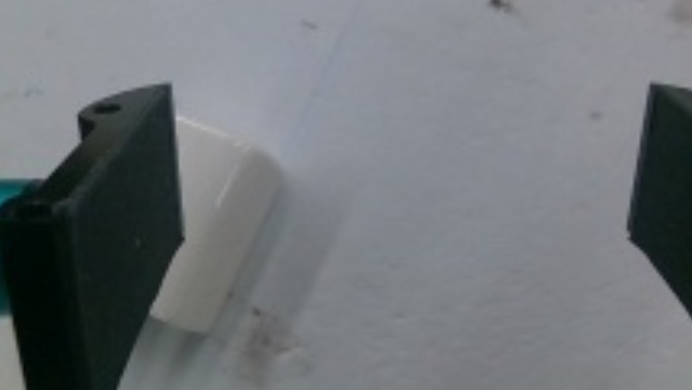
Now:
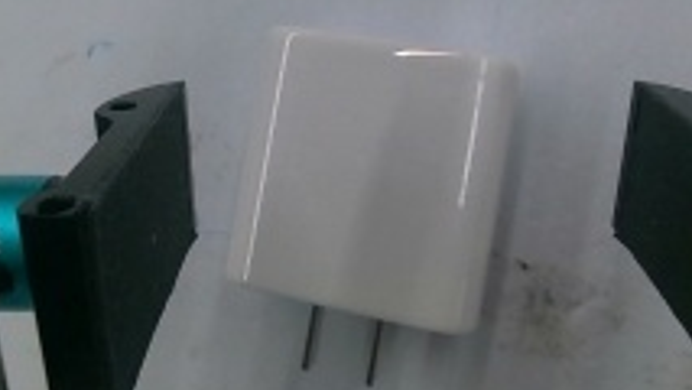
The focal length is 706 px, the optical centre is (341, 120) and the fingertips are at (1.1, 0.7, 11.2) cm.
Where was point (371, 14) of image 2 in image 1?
[215, 111]
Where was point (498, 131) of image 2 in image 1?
[257, 204]
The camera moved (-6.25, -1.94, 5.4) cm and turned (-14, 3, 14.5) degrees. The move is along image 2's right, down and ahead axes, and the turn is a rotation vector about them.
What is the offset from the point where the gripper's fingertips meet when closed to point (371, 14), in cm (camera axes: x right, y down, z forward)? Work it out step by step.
Match in image 1: (215, 111)
Lens distortion: small
Without the rotation = (215, 111) rotated by (14, -3, -14.5) degrees = (152, -26)
Parallax in x = 152 − 371 = -219 px
Pixels from centre = 152 − 341 = -189 px
Depth = (focal length × move right − pixels from centre × move ahead) ÷ parallax = (706 × (-6.25) − (-189) × 5.4) ÷ (-219) = (-4412.5 − (-1020.6)) ÷ (-219) = -3391.9 ÷ (-219) = 15.5 cm
Right of the camera = (x − centre x) × depth ÷ focal length = (371 − 341) × 15.5 ÷ 706 = 0.7 cm
Down from the camera = (y − centre y) × depth ÷ focal length = (14 − 120) × 15.5 ÷ 706 = -2.3 cm
Offset = (right, down, depth) − fingertips = (0.7, -2.3, 15.5) − (1.1, 0.7, 11.2) = (-0.4, -3.0, 4.3) cm
Would the fingertips close on that exact spot? no
